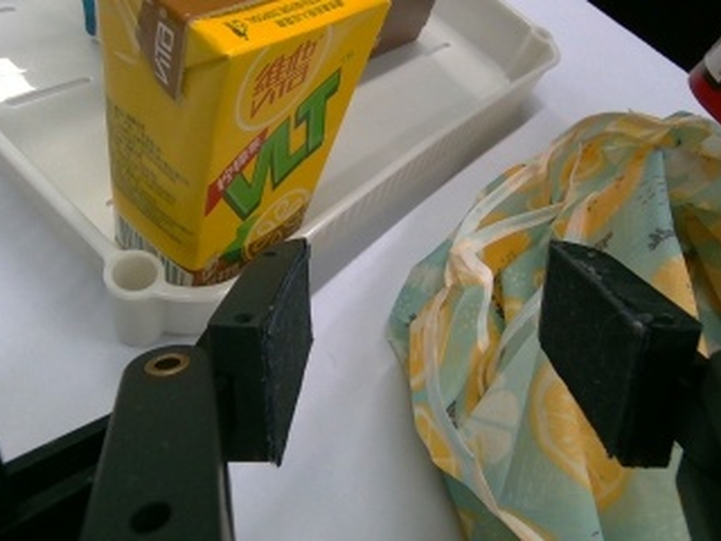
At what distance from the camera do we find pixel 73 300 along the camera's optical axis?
0.578 feet

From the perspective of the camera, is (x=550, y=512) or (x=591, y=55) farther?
(x=591, y=55)

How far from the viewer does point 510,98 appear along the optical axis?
11.51 inches

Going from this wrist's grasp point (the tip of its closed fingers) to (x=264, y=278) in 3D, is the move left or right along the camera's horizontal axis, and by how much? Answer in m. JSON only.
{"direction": "left", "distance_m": 0.031}

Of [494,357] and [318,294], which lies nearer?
[494,357]

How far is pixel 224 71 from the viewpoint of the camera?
10.7cm

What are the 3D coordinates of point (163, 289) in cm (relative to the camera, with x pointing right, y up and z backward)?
(-5.8, -0.6, -14.6)

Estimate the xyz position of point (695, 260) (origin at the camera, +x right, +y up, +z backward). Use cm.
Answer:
(21.1, 0.6, -29.9)

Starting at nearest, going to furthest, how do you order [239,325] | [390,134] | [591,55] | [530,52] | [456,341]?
1. [239,325]
2. [456,341]
3. [390,134]
4. [530,52]
5. [591,55]

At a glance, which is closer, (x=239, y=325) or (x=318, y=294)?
(x=239, y=325)

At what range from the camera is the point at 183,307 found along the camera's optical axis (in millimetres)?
151

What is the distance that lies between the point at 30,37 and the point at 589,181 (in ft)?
0.912

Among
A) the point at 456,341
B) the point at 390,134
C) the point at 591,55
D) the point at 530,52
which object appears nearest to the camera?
the point at 456,341

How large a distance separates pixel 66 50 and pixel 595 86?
37.2 centimetres

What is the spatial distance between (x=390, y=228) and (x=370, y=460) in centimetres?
11.0

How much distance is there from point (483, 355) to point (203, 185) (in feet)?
0.378

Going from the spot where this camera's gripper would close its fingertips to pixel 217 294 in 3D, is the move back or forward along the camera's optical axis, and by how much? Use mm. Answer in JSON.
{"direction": "forward", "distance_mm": 42}

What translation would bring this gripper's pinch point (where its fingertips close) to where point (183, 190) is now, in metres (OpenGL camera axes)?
(-0.063, 0.024, -0.026)

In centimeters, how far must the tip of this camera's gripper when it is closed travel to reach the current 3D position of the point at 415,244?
13.1

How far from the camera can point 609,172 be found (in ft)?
0.860

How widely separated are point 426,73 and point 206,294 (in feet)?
0.777

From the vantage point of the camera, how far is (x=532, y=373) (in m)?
0.165

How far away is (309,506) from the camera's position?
16.4 centimetres

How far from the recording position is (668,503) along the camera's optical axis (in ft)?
0.446

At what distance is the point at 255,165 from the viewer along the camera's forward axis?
15.0 centimetres

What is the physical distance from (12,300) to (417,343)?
0.140 meters

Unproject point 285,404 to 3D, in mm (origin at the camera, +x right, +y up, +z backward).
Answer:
(-13, -23, -83)
